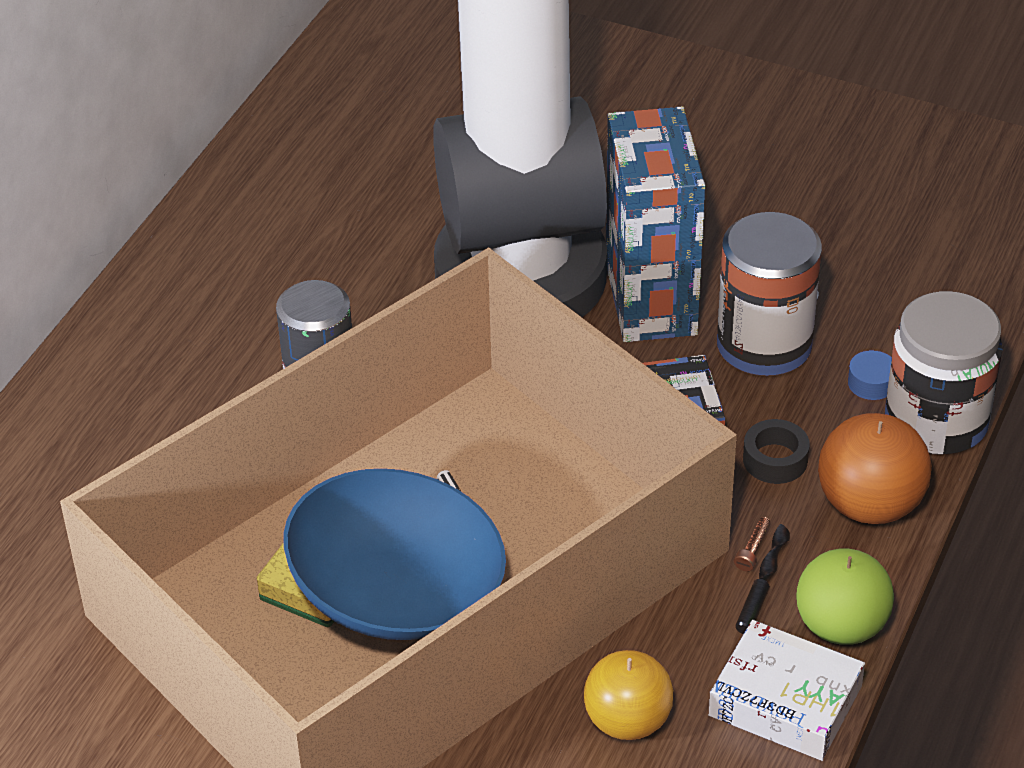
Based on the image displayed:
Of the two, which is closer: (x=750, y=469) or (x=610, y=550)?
(x=610, y=550)

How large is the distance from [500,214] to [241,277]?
25.0 cm

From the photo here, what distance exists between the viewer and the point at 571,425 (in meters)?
1.825

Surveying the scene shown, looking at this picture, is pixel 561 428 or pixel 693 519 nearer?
pixel 693 519

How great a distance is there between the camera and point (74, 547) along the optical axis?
5.430 feet

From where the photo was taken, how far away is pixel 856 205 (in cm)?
201.2

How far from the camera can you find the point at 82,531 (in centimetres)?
162.4

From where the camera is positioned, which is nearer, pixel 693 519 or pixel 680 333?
pixel 693 519

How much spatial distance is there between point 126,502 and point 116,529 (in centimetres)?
2.2

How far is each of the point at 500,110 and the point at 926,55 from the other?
1.804 m

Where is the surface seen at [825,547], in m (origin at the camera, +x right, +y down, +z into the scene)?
(0.226, 0.118, 1.747)

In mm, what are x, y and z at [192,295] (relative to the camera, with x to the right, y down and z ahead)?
(-256, -71, 1948)

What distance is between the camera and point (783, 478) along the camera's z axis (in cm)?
178.8

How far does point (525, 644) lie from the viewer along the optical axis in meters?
1.621

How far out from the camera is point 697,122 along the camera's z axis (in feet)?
6.867

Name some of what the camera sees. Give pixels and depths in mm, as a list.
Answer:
- bowl (392, 551): 1715 mm

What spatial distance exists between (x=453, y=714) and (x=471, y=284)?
1.156 ft

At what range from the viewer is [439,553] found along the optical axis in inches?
67.60
